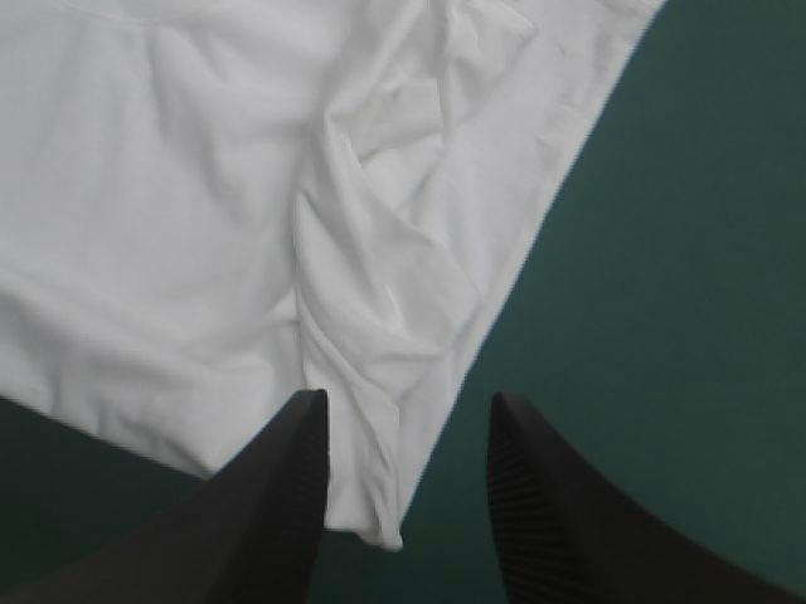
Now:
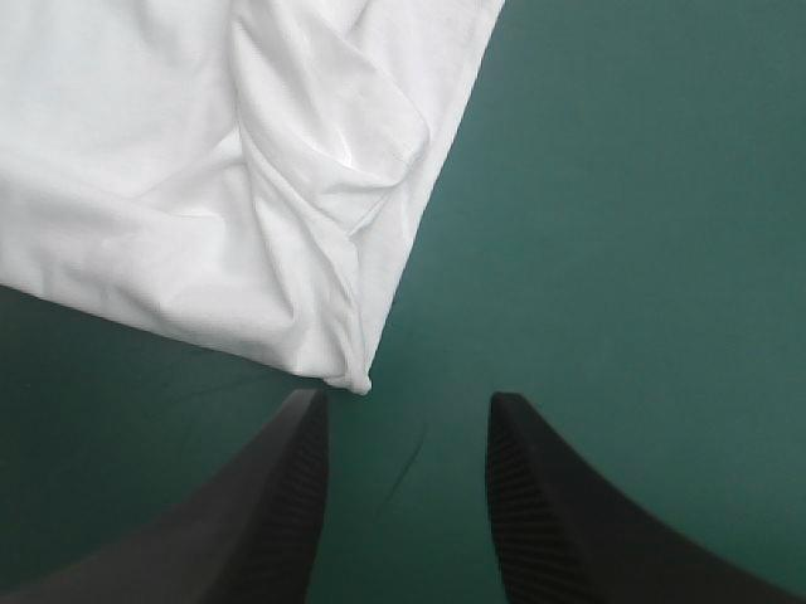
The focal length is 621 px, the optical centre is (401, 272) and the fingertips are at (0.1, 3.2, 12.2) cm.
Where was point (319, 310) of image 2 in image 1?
[357, 469]
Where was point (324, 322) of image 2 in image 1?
[361, 481]
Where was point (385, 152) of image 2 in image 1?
[436, 322]
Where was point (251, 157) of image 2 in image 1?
[304, 322]
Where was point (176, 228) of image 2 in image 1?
[226, 387]
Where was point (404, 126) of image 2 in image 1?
[456, 297]
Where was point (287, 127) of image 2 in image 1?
[342, 299]
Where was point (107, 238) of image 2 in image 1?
[161, 393]
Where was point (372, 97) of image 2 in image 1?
[426, 268]
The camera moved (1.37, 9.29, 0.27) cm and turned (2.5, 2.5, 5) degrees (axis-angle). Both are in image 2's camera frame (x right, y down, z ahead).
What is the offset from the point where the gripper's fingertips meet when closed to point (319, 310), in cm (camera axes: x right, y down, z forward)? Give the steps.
Match in image 1: (357, 469)
Lens distortion: small
With the camera's turn undone = (357, 469) rotated by (-2.5, -2.5, -5) degrees = (348, 504)
Shift in y = 504 - 310 = 194 px
Pixels from centre = 504 - 272 = 232 px
Depth = (focal length * move down - pixels from centre * move ahead) / shift = (621 * 9.29 - 232 * 0.27) / 194 = (5769.09 - 62.64) / 194 = 5706.45 / 194 = 29.4 cm
Right of the camera = (x - centre x) * depth / focal length = (319 - 401) * 29.4 / 621 = -3.9 cm
Down from the camera = (y - centre y) * depth / focal length = (310 - 272) * 29.4 / 621 = 1.8 cm
Offset = (right, down, depth) - fingertips = (-3.9, 1.8, 29.4) - (0.1, 3.2, 12.2) = (-4.0, -1.4, 17.2) cm
Is that point where the fingertips would close? no
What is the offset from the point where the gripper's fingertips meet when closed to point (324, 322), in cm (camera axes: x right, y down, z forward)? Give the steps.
Match in image 1: (361, 481)
Lens distortion: small
With the camera's turn undone = (361, 481) rotated by (-2.5, -2.5, -5) degrees = (353, 516)
Shift in y = 516 - 322 = 194 px
Pixels from centre = 516 - 272 = 244 px
Depth = (focal length * move down - pixels from centre * move ahead) / shift = (621 * 9.29 - 244 * 0.27) / 194 = (5769.09 - 65.88) / 194 = 5703.21 / 194 = 29.4 cm
Right of the camera = (x - centre x) * depth / focal length = (324 - 401) * 29.4 / 621 = -3.6 cm
Down from the camera = (y - centre y) * depth / focal length = (322 - 272) * 29.4 / 621 = 2.4 cm
Offset = (right, down, depth) - fingertips = (-3.6, 2.4, 29.4) - (0.1, 3.2, 12.2) = (-3.7, -0.8, 17.2) cm
Is that point where the fingertips would close? no
